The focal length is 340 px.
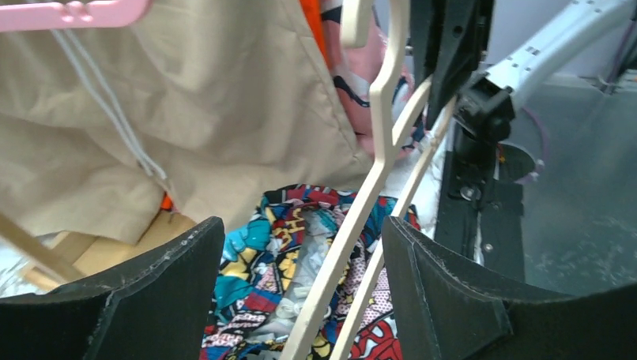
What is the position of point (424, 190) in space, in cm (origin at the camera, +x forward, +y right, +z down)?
(56.8, 17.7, 1.8)

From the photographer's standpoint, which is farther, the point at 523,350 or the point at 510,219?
the point at 510,219

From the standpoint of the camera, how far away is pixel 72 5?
0.22 metres

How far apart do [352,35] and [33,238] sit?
0.39 m

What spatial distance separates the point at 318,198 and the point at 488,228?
0.26 meters

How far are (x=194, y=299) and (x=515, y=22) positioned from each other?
83.7cm

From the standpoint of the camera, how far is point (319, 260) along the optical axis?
1.569 ft

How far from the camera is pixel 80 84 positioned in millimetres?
401

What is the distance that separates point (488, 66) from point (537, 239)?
0.47 metres

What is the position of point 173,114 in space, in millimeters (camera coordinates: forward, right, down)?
(439, -186, -85)

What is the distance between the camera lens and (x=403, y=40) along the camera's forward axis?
0.19m

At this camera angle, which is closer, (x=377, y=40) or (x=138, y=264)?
(x=138, y=264)

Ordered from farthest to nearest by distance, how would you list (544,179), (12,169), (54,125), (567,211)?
(544,179) → (567,211) → (12,169) → (54,125)

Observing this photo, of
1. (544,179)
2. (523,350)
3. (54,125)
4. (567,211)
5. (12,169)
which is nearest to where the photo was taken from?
(523,350)

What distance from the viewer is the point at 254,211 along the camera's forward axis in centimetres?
51.8

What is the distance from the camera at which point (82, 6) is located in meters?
0.22

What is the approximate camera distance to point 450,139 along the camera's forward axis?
0.64 metres

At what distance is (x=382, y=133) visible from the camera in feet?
0.68

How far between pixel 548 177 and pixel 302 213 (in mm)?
414

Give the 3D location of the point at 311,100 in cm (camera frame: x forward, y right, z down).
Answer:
(45.1, -0.9, -10.5)

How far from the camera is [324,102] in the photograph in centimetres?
45.1

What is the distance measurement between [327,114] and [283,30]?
0.12 meters

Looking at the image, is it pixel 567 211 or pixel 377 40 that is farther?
pixel 567 211
